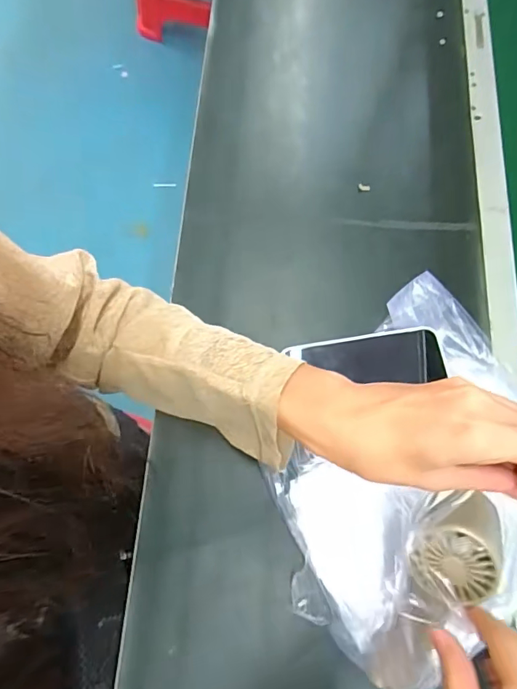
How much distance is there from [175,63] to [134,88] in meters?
0.155

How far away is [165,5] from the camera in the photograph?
135.5 centimetres

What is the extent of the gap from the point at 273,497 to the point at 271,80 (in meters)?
0.454

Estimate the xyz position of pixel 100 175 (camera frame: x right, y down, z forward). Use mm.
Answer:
(-528, -567, 1663)

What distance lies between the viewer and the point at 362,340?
0.438 metres

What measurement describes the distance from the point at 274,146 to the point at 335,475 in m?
0.350

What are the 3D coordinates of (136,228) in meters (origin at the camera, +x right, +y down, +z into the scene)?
(-0.413, -0.398, 1.685)

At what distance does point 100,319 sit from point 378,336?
23.9cm

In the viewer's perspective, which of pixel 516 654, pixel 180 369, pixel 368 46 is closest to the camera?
pixel 516 654

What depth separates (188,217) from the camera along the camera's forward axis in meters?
0.476

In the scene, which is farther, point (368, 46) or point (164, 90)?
point (164, 90)

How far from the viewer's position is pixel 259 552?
39.3 cm

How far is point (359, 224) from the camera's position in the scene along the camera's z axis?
1.617ft

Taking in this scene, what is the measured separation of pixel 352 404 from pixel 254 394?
0.060m

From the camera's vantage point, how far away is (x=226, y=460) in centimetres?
40.9

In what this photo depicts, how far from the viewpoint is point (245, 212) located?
1.642 ft

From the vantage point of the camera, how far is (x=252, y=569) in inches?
15.37

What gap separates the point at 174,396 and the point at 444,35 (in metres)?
0.525

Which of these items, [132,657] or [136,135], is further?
[136,135]

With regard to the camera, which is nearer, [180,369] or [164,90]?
[180,369]

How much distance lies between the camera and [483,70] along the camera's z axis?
54.4 cm

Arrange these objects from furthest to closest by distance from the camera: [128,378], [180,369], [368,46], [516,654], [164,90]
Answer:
[164,90]
[368,46]
[128,378]
[180,369]
[516,654]

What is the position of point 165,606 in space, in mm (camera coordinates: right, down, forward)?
(-71, 203, 385)
